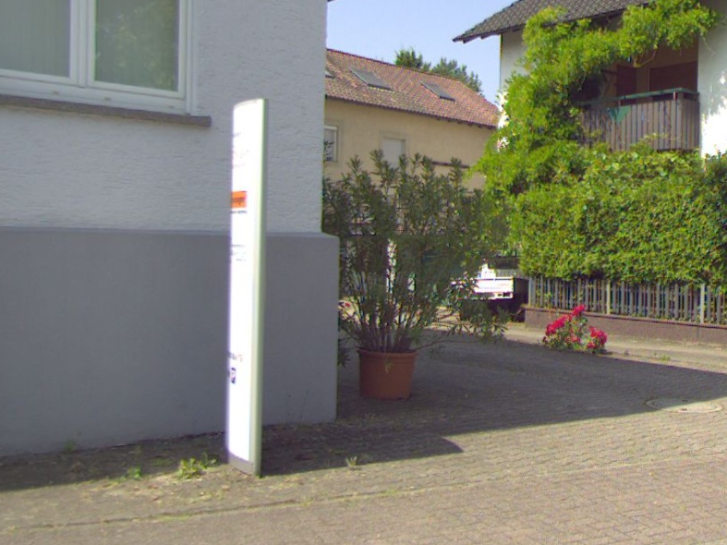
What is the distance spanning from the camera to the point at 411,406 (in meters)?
8.08

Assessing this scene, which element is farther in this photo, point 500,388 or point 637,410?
point 500,388

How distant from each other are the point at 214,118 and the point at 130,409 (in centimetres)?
213

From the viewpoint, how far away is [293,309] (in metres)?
7.50

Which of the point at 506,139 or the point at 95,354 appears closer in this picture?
the point at 95,354

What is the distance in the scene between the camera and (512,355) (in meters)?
11.8

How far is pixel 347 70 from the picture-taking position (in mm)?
37460

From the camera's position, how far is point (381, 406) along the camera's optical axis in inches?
325

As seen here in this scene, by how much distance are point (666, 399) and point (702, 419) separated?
40.4 inches

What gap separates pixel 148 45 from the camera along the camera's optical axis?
7427mm

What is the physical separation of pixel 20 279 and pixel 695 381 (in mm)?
6864

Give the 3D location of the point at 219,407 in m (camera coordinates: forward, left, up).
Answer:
(7.20, 1.03, -0.97)

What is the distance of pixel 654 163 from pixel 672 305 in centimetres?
347

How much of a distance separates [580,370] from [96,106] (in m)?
6.16

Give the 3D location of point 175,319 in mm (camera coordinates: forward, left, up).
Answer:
(7023, 1314, -322)

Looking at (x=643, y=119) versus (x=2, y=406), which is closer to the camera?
(x=2, y=406)

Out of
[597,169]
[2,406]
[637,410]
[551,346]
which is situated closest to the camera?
[2,406]

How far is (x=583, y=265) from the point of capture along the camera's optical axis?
683 inches

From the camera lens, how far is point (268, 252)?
24.3ft

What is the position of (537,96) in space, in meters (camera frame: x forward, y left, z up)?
(21.00, -4.05, 3.98)

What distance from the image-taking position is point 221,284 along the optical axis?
7.14 metres

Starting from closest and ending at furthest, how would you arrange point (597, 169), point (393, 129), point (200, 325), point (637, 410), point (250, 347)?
point (250, 347) < point (200, 325) < point (637, 410) < point (597, 169) < point (393, 129)

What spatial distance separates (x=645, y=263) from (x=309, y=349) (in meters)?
10.2
